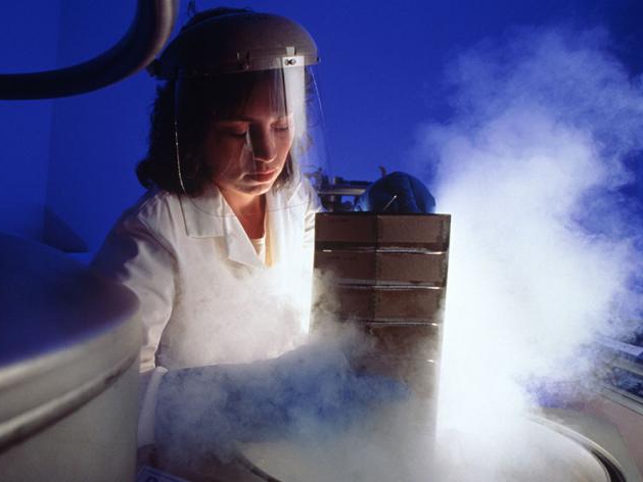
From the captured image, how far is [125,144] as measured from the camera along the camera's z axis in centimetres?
259

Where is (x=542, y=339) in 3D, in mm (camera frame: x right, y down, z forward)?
(587, 263, 1291)

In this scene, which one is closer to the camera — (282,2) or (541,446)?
(541,446)

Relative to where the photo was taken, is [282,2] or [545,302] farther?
[282,2]

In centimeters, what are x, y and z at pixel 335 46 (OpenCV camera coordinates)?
(7, -94, 227)

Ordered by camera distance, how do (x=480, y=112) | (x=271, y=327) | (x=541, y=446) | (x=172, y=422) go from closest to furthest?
(x=172, y=422) → (x=541, y=446) → (x=271, y=327) → (x=480, y=112)

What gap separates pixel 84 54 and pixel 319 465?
8.11ft

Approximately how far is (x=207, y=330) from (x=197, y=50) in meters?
0.78

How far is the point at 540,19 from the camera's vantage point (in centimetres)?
225

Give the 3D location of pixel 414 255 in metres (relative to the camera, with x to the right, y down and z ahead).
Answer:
(0.15, 0.02, 0.78)

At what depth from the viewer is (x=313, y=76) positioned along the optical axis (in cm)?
105

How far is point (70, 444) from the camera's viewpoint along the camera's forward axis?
10.5 inches

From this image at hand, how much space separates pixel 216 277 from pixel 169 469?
2.20 feet

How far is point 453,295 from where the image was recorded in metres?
1.11

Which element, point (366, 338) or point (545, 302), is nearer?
point (366, 338)

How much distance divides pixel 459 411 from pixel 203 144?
809 millimetres

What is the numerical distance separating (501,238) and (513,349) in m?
0.29

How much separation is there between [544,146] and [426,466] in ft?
4.23

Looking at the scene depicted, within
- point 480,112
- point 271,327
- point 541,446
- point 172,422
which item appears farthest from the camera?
point 480,112

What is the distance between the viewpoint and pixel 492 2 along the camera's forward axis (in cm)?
229

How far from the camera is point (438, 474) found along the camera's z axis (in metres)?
0.76

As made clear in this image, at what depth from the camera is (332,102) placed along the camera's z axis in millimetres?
2253

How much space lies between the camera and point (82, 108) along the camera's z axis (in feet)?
8.23
